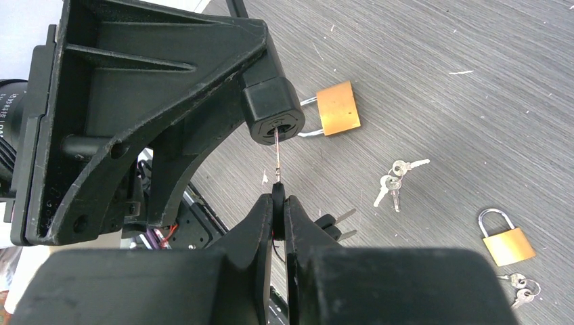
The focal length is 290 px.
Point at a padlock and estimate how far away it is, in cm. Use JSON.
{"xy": [511, 250], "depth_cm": 30.3}
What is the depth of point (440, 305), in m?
0.030
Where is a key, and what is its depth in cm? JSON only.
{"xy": [401, 167], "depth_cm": 36.3}
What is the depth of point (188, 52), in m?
0.126
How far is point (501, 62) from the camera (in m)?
0.339
